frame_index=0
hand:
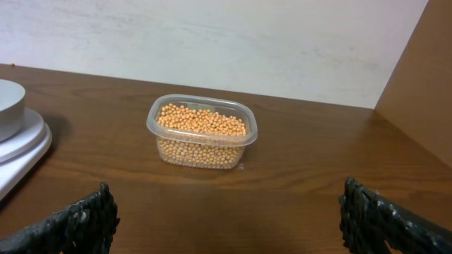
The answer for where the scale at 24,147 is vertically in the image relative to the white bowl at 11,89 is down.
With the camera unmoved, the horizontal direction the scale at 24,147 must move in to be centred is right.
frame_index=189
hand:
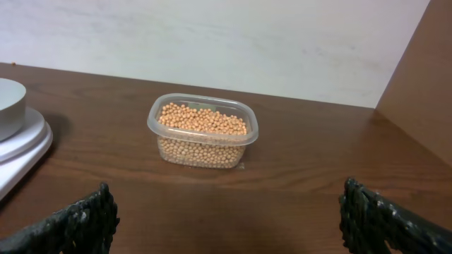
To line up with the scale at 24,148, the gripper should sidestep left.
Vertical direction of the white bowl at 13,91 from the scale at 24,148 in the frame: up
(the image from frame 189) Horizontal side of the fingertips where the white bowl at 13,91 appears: left
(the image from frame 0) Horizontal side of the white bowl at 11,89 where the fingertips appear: right
